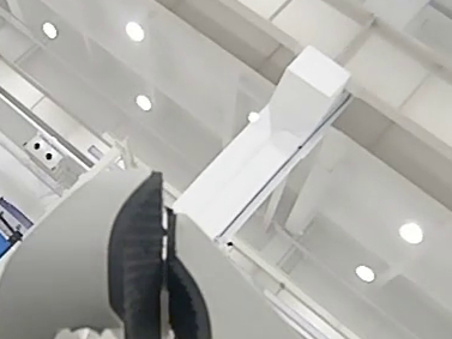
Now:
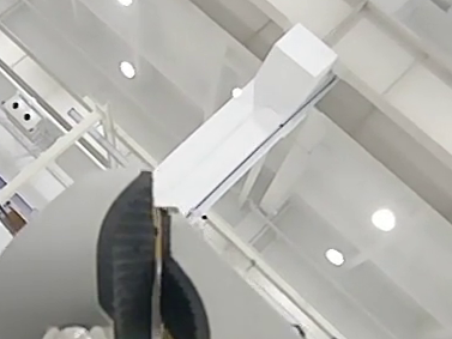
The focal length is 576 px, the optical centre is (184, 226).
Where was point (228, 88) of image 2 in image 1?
[244, 113]
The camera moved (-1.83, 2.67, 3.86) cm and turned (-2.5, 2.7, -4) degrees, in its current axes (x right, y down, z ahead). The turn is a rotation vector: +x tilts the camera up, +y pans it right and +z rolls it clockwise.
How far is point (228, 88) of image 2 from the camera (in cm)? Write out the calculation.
Same point in image 1: (244, 113)
Lens distortion: small
Without the rotation = (244, 113) rotated by (2.5, -2.7, 4) degrees = (226, 91)
Parallax in y = 91 - 88 = 3 px, too small to triangulate
Depth: about 632.0 cm
